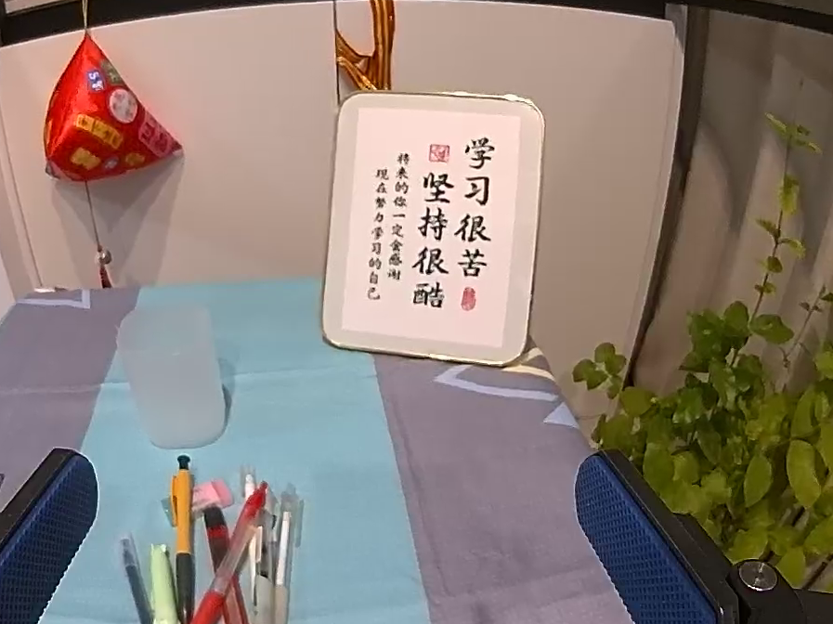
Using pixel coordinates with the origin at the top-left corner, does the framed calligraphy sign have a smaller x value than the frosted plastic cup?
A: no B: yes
A
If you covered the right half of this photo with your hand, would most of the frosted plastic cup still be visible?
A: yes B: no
A
